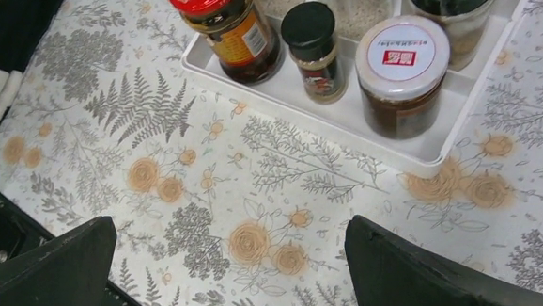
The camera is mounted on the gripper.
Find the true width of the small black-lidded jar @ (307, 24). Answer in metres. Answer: approx. 0.04 m
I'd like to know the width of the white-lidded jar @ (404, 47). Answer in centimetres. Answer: approx. 5 cm
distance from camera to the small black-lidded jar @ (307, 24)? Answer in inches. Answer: approx. 12 in
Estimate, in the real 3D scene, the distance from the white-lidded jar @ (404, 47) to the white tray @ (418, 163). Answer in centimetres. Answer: approx. 9 cm
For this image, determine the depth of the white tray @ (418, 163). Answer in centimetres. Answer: approx. 31 cm
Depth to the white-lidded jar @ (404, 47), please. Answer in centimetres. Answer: approx. 28 cm
